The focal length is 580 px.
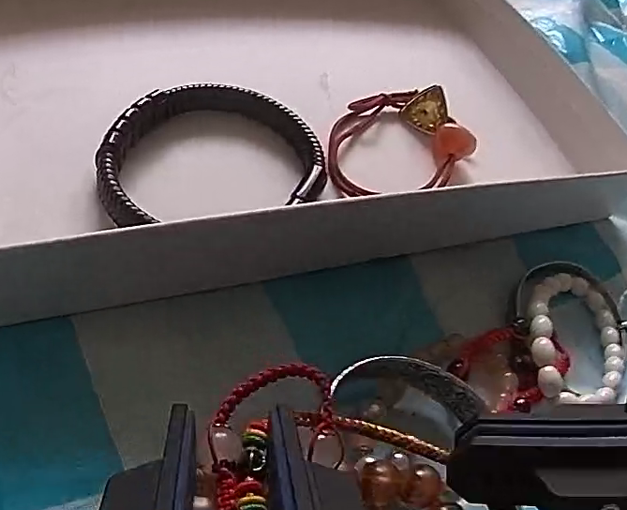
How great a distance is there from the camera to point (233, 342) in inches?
6.25

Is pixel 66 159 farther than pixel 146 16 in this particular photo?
No

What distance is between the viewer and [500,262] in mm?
218

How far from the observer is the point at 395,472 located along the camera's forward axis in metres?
0.135

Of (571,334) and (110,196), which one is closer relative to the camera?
(110,196)

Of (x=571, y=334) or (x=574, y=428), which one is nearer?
(x=574, y=428)

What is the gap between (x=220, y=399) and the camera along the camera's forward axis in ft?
0.482

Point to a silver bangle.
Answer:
(406, 373)

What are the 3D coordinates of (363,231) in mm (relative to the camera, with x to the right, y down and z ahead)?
(15, -7, 172)

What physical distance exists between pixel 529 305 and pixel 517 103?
0.141m

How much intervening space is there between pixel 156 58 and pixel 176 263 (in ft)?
0.386

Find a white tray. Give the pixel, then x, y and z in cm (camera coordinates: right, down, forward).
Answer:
(554,198), at (9.4, -2.2, 20.9)

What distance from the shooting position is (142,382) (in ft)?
0.467

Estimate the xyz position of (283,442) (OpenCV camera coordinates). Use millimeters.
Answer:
(-5, 35, 106)

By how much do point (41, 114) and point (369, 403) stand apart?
0.492 feet

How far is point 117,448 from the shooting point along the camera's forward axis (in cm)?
12.9

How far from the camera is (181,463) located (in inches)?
3.81

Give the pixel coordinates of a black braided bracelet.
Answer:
[125,136]

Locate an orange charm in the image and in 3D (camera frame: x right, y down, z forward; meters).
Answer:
(455,141), at (0.059, -0.046, 0.228)

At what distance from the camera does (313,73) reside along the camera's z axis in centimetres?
24.8

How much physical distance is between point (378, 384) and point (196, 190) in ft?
0.280
